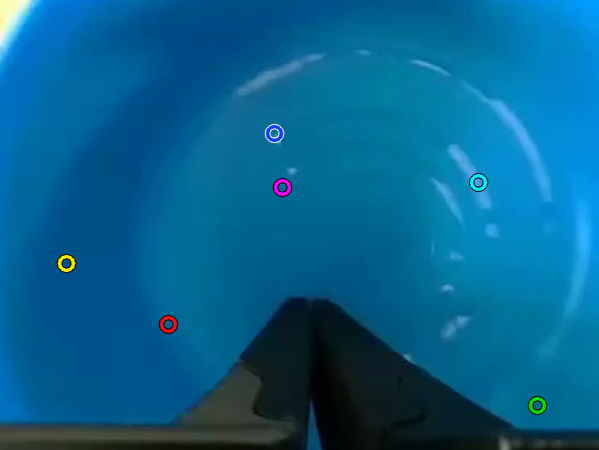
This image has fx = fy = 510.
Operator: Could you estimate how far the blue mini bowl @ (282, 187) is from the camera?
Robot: 12.7 cm
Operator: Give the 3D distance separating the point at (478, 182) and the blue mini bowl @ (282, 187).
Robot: 4.8 cm
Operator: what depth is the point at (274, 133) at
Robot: 12.5 cm
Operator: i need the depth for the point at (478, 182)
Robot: 12.7 cm
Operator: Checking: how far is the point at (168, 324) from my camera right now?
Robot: 12.3 cm
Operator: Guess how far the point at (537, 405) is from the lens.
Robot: 12.3 cm
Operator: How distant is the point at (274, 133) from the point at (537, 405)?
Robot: 9.1 cm
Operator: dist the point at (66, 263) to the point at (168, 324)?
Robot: 3.1 cm
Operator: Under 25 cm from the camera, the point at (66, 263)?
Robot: yes
